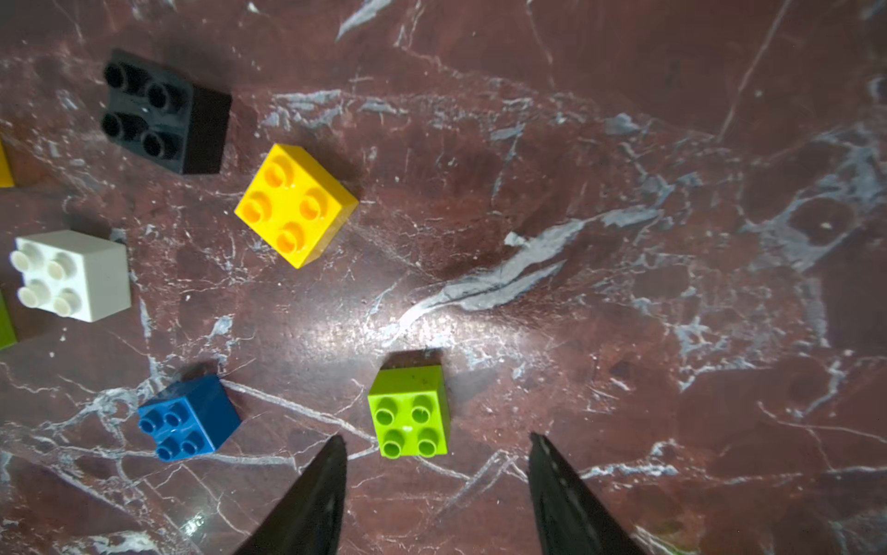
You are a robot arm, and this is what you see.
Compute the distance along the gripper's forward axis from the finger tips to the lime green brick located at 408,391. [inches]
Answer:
1.5 inches
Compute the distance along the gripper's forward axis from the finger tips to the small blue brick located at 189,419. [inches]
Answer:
1.7 inches
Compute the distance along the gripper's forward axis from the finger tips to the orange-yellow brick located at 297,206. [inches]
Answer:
2.1 inches
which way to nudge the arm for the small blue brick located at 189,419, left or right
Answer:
left
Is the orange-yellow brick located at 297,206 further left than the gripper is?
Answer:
yes
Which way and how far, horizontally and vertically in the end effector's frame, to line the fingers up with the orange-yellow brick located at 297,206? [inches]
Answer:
left 2.1 inches, then up 2.2 inches
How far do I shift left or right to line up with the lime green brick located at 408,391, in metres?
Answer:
left 0.013 metres
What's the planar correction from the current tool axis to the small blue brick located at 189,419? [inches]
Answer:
left 4.9 inches, then down 1.7 inches
